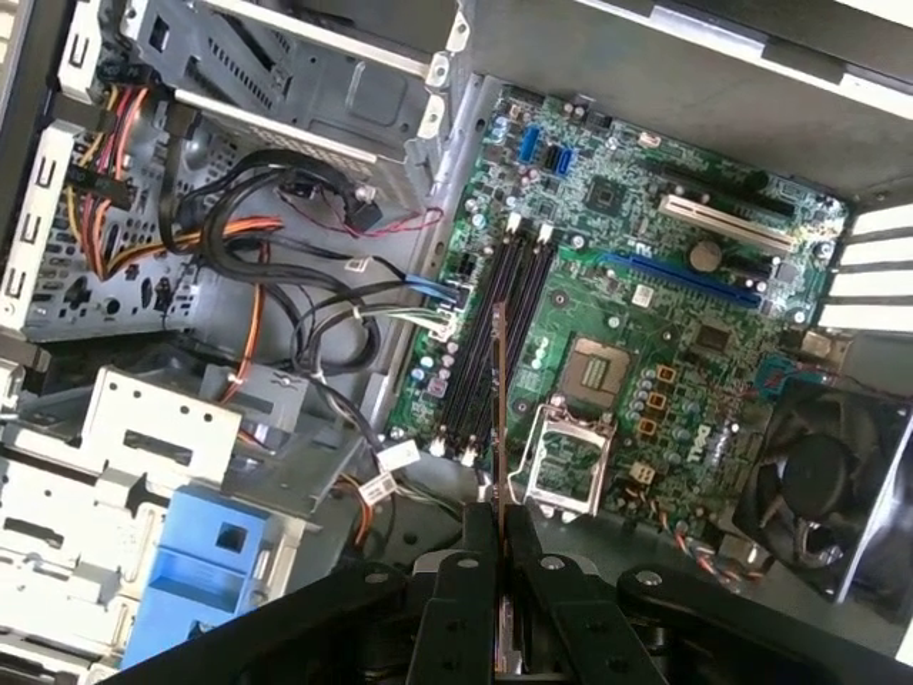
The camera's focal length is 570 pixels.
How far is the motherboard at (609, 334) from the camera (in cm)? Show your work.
Real size ≈ 24.7 cm
Opposite edges: (549, 506), (679, 141)
Size in the image = √((679 - 549)² + (506 - 141)²) = 387 px
Depth = focal length · real size / size in the image = 570 · 24.7 / 387 = 36.4 cm
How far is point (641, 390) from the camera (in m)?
0.37
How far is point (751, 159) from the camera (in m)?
0.36
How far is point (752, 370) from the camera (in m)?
0.38
